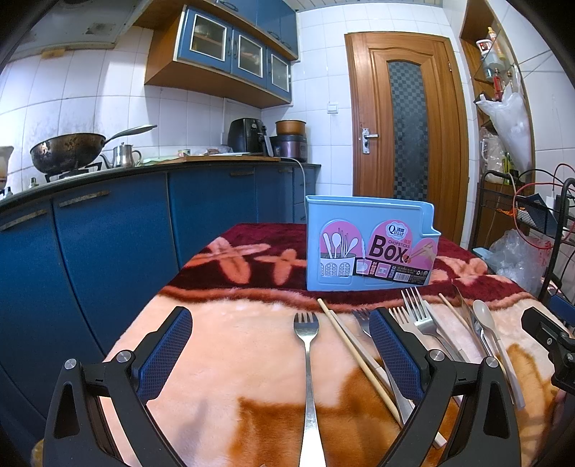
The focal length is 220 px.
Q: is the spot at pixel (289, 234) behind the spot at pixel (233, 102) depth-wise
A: No
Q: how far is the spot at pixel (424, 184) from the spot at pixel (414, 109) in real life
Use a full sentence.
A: distance from the spot at pixel (414, 109) to the spot at pixel (424, 184) is roughly 0.53 m
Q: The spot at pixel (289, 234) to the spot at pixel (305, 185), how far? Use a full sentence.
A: The spot at pixel (289, 234) and the spot at pixel (305, 185) sit about 1.06 m from each other.
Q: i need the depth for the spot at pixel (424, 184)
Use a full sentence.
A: The distance from the camera to the spot at pixel (424, 184) is 1.24 m.
